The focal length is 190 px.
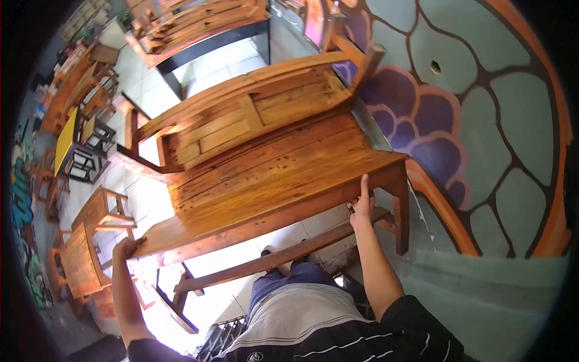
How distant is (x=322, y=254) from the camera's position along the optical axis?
1.447 m

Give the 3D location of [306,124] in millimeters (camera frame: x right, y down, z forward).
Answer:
(58, -291, 833)

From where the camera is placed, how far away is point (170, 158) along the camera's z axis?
2.462 ft

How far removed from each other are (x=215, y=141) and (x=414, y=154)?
34.50 inches

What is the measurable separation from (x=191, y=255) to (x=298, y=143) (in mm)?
630

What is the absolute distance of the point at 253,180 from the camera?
0.775 m

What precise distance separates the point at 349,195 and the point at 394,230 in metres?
0.322

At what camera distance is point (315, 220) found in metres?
1.459

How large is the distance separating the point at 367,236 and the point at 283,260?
0.318 m

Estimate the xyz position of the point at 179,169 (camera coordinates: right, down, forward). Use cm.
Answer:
(-49.8, -7.7, 69.3)

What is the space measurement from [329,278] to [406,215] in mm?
419

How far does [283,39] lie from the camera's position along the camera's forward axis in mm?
1110

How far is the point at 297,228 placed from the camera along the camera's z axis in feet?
4.871

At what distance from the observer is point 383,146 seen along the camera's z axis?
0.818 meters

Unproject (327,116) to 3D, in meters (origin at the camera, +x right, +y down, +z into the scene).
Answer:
(0.160, -0.340, 0.844)

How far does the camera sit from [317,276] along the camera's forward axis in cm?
70.1

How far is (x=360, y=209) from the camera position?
1.526ft

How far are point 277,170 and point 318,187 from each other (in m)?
0.363
